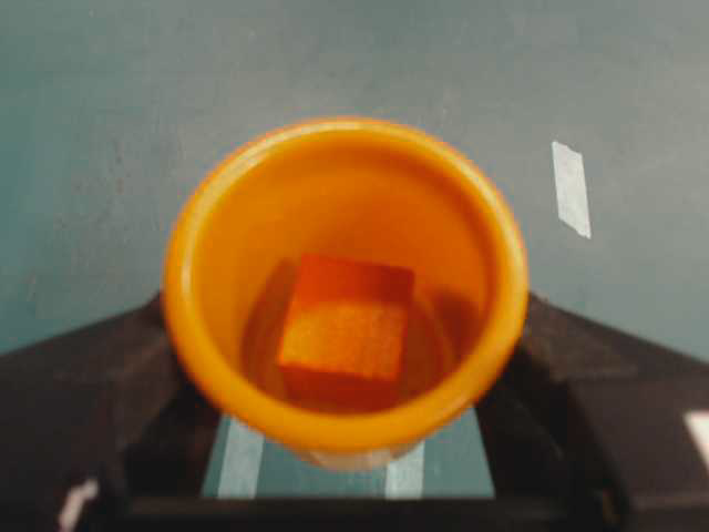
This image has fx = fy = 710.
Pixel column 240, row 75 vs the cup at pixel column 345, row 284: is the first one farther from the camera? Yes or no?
yes
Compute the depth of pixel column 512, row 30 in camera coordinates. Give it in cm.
31.7 centimeters
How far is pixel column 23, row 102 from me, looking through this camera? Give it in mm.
294 millimeters
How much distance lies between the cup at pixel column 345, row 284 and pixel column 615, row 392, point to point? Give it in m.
0.060 meters
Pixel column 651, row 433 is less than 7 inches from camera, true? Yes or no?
yes
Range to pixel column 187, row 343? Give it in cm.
10.2 centimeters
